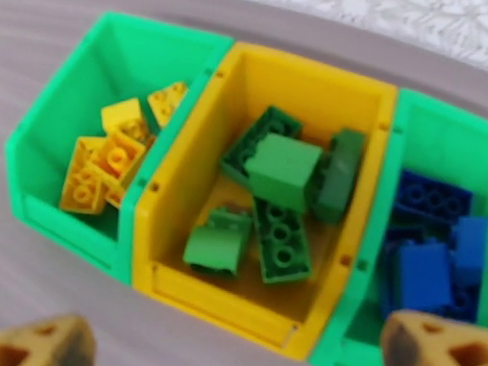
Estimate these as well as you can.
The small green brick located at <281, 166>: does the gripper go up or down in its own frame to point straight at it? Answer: Down
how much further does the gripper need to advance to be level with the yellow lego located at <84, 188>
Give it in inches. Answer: 7.3 inches
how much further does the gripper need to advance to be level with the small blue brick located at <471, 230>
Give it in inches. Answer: 4.1 inches
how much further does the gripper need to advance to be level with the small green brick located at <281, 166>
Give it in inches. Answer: 6.2 inches
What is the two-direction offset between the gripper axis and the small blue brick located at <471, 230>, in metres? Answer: 0.136 metres to the right, then 0.060 metres down
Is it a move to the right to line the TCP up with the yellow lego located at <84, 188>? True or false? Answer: False
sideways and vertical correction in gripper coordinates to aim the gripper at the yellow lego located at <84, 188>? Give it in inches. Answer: 4.9 inches to the left, then 3.3 inches down
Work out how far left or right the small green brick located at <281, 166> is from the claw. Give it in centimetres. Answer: 2.2 centimetres to the right
